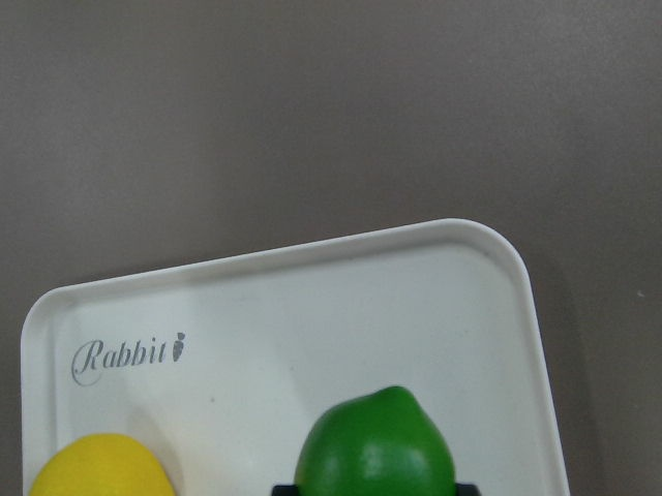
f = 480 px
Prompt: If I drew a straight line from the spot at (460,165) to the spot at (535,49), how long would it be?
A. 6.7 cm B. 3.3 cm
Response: A

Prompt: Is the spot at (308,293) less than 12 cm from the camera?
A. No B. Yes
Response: A

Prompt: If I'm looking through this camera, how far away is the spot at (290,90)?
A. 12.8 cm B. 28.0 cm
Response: B

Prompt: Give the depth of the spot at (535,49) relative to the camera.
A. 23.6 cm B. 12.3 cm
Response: A

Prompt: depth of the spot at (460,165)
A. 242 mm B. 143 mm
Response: A

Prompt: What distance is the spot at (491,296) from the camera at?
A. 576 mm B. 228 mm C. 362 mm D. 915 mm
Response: B

